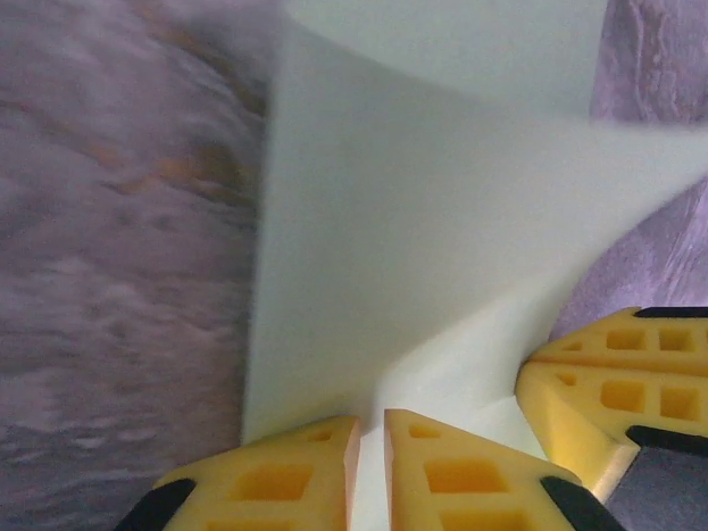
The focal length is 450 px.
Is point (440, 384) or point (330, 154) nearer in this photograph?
point (330, 154)

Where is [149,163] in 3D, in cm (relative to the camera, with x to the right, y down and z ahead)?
(-2.3, -1.2, 5.1)

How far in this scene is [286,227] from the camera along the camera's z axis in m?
0.065

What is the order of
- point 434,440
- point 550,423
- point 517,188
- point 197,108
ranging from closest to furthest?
1. point 197,108
2. point 434,440
3. point 517,188
4. point 550,423

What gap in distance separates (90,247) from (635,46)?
128 mm

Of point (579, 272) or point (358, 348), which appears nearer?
point (358, 348)

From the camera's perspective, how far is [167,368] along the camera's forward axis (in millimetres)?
61

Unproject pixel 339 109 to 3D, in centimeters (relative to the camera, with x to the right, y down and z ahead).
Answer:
(-0.2, -2.2, 6.3)

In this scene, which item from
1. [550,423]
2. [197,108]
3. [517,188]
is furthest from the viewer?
[550,423]

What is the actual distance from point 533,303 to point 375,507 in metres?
0.068

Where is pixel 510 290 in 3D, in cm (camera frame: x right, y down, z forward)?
(3.9, 0.6, 11.1)

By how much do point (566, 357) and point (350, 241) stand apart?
8.8cm

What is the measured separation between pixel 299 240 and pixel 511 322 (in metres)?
0.075

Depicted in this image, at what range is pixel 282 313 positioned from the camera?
0.070 meters

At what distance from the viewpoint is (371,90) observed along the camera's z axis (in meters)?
0.065

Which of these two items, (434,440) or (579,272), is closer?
(434,440)

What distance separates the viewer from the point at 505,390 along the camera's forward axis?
0.133 m

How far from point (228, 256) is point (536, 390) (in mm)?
102

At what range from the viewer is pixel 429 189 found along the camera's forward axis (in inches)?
3.13

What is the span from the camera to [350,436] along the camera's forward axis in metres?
0.079

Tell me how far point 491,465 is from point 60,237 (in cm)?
6.5

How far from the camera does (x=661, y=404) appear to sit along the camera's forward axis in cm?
10.7

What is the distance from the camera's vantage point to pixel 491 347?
0.384 feet
